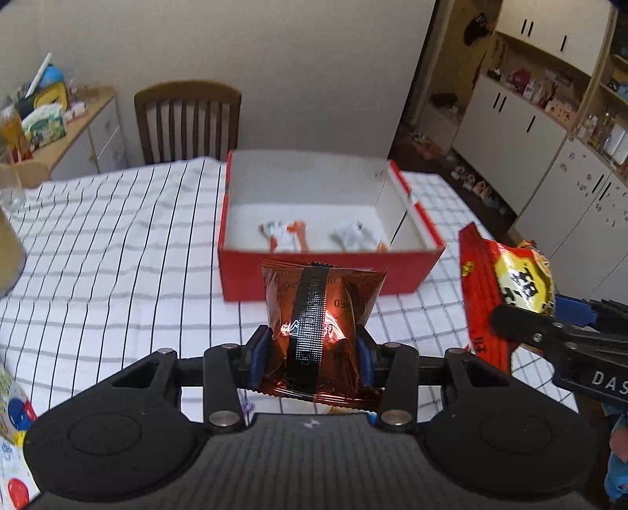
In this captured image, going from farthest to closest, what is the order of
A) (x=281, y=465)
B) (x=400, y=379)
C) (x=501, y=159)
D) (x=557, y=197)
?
1. (x=501, y=159)
2. (x=557, y=197)
3. (x=400, y=379)
4. (x=281, y=465)

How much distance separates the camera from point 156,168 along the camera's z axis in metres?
0.534

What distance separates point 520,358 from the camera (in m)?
0.374

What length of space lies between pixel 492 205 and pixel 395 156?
3.142 feet

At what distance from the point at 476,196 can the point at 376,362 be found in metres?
2.592

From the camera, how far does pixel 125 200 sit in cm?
46.4

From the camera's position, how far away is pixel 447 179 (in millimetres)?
2281

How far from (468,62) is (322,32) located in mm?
2277

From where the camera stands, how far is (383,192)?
514 millimetres

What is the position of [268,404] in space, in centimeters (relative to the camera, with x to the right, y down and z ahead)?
(-4.5, 15.6, 29.1)

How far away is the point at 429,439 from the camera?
0.050 m

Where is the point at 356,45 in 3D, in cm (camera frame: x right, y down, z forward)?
(18.8, -87.5, 94.2)

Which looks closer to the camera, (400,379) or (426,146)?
(400,379)

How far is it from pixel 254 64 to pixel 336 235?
2.943 ft

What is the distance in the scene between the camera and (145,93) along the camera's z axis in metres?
0.856

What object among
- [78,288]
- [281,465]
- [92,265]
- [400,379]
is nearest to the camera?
[281,465]

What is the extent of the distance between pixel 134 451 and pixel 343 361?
0.309ft

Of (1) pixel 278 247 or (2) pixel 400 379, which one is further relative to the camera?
(1) pixel 278 247

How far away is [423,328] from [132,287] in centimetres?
41.5

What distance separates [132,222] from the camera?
429mm

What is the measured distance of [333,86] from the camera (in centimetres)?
107.5

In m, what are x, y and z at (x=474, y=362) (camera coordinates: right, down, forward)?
(0.054, 0.033, 0.081)

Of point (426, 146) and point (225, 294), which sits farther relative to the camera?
point (426, 146)
